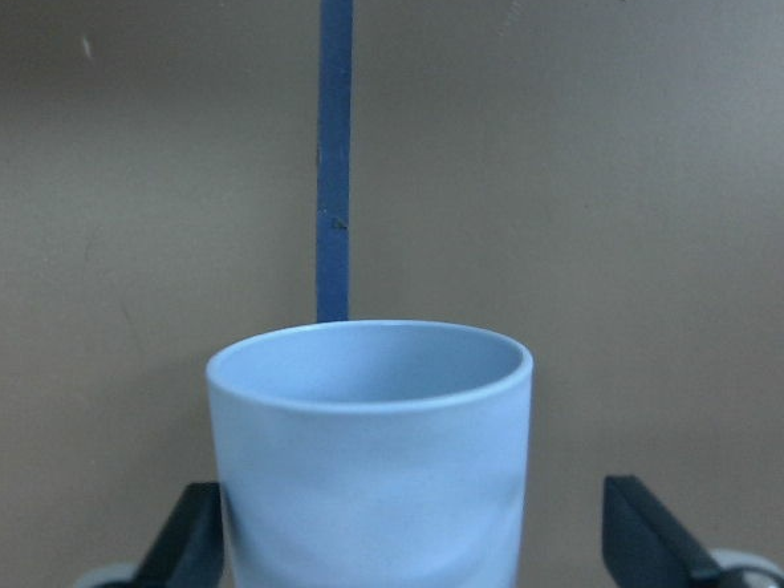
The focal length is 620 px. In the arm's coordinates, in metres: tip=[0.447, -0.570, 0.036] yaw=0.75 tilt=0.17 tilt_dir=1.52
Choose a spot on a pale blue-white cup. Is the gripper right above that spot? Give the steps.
Pale blue-white cup: at (373, 436)
Spot straight below the gripper: (408, 493)
Gap right in the image ≈ -0.013 m
Gap up in the image ≈ 0.023 m
Image right, in the arm's axes = (cos(yaw), sin(yaw)) = (cos(0.75), sin(0.75)) = (0.732, 0.682)
Image up, in the arm's axes = (-sin(yaw), cos(yaw)) = (-0.682, 0.732)
Move = gap right × image right + gap up × image up = -0.013 × (0.732, 0.682) + 0.023 × (-0.682, 0.732) = (-0.025, 0.008) m
Goal = tip + move = (0.447, -0.570) + (-0.025, 0.008) = (0.422, -0.562) m
Length of the move = √((-0.025)² + 0.008²) = 0.026 m
Lined up (within 0.02 m)? 0.026 ≥ 0.02, so no
